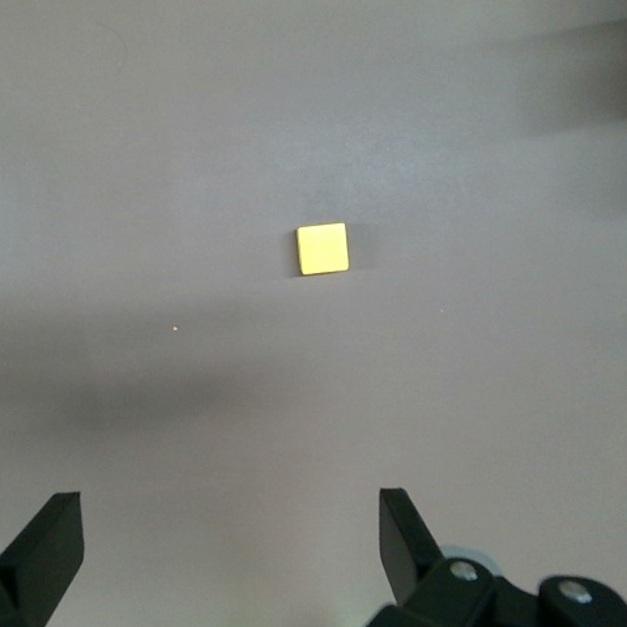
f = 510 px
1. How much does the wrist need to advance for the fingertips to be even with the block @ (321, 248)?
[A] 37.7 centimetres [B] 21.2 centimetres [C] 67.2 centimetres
A
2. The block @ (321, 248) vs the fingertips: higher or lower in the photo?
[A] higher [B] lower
A
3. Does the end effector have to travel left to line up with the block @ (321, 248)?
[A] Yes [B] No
B
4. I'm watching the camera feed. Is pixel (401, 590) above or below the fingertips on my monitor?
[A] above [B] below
B
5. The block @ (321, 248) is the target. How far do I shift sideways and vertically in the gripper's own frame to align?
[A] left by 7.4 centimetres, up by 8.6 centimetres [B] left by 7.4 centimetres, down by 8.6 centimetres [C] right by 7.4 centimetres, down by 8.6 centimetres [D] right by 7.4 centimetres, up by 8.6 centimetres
D
